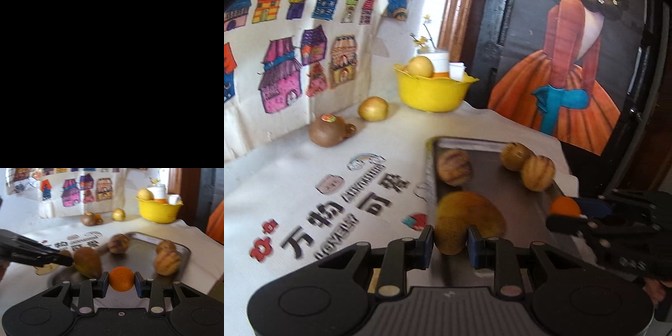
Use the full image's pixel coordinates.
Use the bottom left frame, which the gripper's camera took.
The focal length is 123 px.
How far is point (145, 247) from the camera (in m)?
0.33
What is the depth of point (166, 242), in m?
0.26
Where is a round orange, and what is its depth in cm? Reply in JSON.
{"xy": [121, 279], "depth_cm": 12.6}
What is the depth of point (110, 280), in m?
0.13
